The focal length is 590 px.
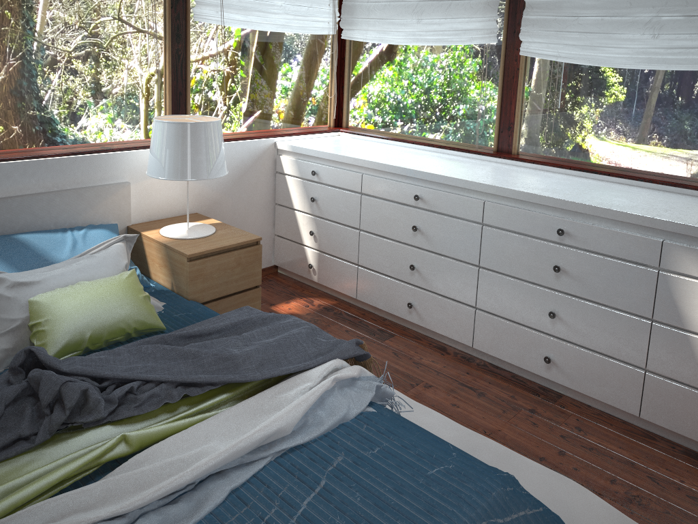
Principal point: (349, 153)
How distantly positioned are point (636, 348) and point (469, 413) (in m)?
0.72

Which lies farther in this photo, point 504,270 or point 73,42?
point 73,42

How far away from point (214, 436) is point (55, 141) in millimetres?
1874

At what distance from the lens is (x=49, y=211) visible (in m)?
2.83

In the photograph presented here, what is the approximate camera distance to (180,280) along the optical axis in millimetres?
2794

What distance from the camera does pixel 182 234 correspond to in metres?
2.99

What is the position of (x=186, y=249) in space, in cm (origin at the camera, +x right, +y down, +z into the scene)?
(-77, 45, 280)

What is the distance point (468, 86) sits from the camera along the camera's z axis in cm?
363

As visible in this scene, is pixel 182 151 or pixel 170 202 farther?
pixel 170 202

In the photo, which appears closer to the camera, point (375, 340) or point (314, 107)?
point (375, 340)

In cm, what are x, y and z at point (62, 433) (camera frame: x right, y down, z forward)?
(-80, 78, 166)

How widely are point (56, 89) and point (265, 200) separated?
4.65ft

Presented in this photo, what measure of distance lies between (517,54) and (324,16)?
1.40 m

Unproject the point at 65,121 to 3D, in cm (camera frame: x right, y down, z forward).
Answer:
(-143, -17, 300)

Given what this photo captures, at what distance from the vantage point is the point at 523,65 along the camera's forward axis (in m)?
3.36

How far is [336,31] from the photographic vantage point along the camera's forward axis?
14.0 ft

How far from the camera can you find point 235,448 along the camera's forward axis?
1.59 metres

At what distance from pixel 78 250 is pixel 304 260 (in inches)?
55.5

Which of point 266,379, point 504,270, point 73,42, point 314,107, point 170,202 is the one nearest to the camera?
point 266,379

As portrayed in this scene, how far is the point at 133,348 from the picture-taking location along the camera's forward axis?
1992 millimetres

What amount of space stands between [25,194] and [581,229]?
98.3 inches

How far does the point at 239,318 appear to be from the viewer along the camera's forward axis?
2353 mm

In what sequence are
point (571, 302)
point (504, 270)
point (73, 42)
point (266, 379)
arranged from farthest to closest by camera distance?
1. point (73, 42)
2. point (504, 270)
3. point (571, 302)
4. point (266, 379)
